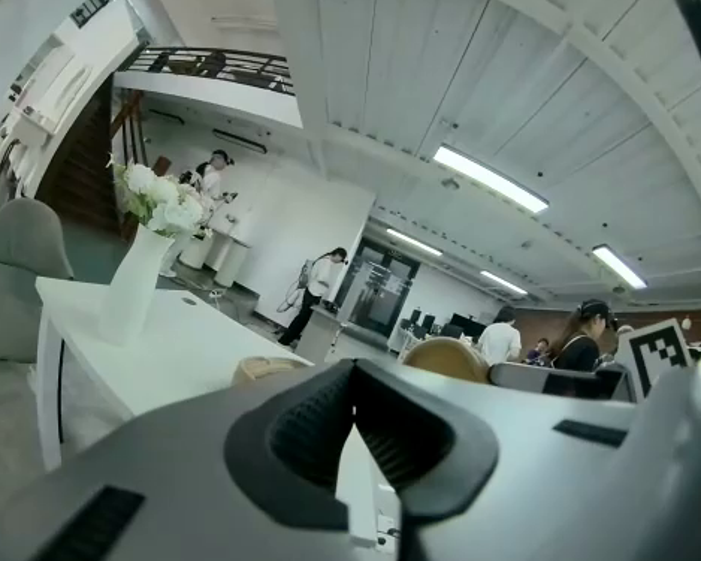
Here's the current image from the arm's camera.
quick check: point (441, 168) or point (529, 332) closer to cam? point (441, 168)
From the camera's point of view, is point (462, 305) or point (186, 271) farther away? point (462, 305)
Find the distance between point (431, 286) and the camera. 4.54 m
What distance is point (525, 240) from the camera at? 3.04 m
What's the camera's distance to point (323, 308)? 2.87 m
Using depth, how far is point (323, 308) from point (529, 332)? 4.73 m
